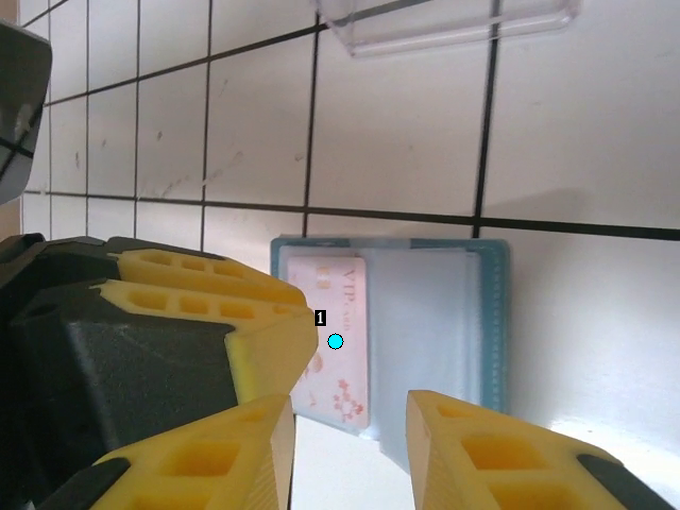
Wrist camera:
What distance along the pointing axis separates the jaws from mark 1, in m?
Roughly 0.112m.

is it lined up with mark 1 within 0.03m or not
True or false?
False.

